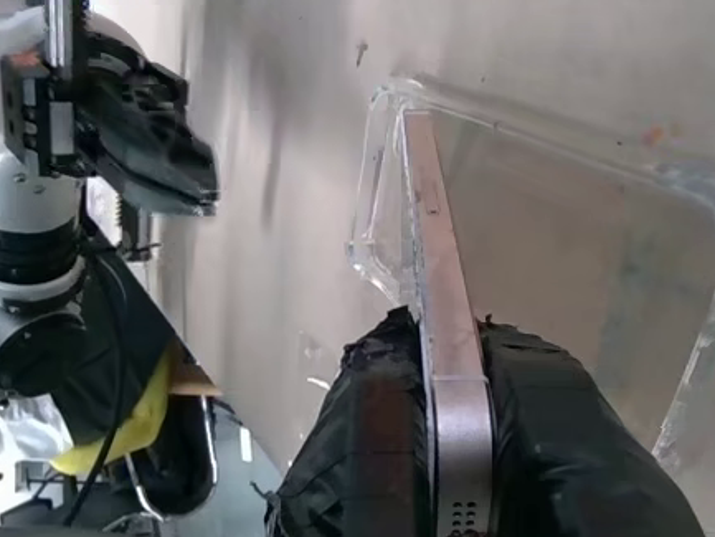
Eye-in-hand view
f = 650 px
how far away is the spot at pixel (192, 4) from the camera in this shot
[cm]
35.1

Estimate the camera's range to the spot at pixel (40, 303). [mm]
362

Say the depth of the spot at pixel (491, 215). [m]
0.164

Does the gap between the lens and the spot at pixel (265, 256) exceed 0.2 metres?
yes

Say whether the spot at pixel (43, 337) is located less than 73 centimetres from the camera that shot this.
yes

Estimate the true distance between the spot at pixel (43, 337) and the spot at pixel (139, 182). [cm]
20.4

